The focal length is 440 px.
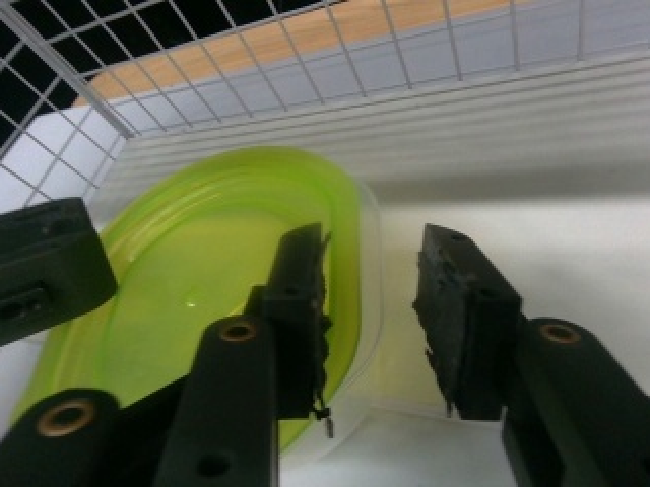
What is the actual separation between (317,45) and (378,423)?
0.905 ft

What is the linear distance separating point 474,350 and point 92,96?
12.13 inches

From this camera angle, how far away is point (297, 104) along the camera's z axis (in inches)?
10.24

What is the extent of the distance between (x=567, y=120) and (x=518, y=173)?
0.031 metres

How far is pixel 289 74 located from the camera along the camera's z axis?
289mm

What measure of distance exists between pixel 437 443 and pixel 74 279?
0.120 metres

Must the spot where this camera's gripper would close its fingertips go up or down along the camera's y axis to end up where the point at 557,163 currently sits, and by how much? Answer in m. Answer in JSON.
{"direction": "up", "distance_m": 0.037}

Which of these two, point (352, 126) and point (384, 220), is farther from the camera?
point (352, 126)

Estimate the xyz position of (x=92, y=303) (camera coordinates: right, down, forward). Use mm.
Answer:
(-61, 16, 115)

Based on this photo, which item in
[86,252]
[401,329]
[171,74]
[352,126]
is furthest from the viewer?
[171,74]

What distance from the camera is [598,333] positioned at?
131 millimetres

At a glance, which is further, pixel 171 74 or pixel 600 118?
pixel 171 74

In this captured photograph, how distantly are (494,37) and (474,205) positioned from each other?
112 millimetres

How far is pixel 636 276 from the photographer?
135 millimetres

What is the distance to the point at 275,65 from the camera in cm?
30.4

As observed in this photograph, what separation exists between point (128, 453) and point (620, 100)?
19.9 centimetres

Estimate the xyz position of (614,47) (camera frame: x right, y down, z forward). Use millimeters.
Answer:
(124, -84, 186)

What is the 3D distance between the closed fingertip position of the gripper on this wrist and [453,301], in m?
0.032

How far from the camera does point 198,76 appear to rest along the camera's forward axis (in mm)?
374

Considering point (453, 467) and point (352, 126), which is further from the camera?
point (352, 126)

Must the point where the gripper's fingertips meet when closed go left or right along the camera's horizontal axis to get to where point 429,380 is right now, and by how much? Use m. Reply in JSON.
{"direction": "right", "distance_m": 0.025}

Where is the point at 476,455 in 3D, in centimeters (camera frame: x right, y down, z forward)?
(4.8, 6.7, 13.9)

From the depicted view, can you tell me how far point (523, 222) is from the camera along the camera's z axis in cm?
16.0

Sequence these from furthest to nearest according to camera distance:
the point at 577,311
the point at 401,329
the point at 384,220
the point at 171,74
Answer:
the point at 171,74 → the point at 384,220 → the point at 401,329 → the point at 577,311

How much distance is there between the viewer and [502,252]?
0.157m

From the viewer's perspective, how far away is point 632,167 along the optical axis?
154mm

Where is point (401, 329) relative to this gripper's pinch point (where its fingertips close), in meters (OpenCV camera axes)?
(0.018, 0.024, 0.045)
